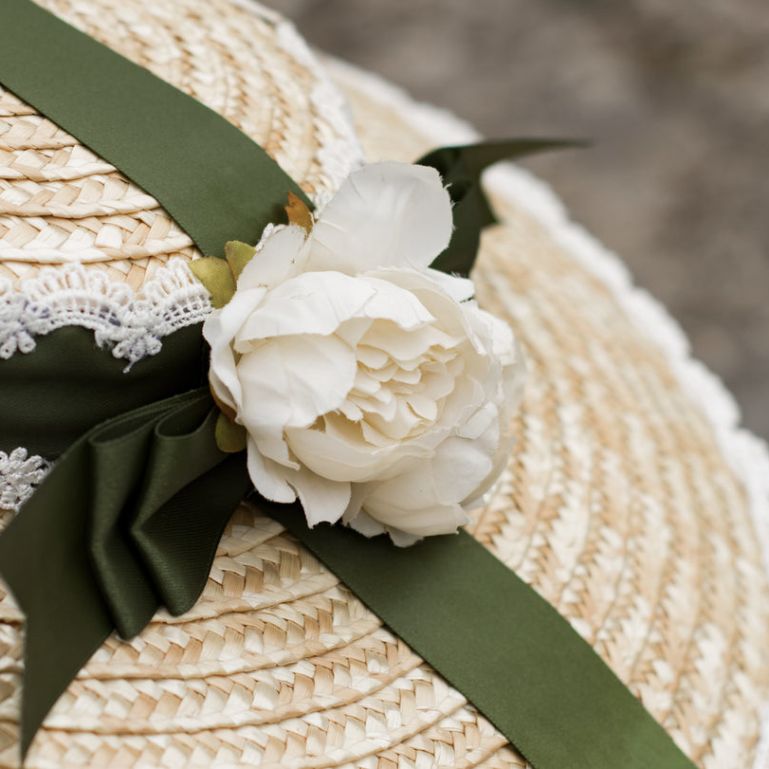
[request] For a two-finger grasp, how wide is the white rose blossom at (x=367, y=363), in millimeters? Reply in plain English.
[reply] The white rose blossom at (x=367, y=363) is roughly 74 mm across.
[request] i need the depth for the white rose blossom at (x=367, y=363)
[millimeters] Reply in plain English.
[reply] The estimated depth of the white rose blossom at (x=367, y=363) from the camera is 290 mm.
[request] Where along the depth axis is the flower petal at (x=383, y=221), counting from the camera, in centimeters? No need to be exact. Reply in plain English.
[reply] The flower petal at (x=383, y=221) lies at roughly 30 cm from the camera.
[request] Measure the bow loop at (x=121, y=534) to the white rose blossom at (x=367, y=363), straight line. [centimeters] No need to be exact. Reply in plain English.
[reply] The real-world distance between the bow loop at (x=121, y=534) and the white rose blossom at (x=367, y=363) is approximately 6 cm.
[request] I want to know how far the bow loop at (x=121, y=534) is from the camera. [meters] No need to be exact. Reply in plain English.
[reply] The distance between the lens and the bow loop at (x=121, y=534) is 0.31 m.
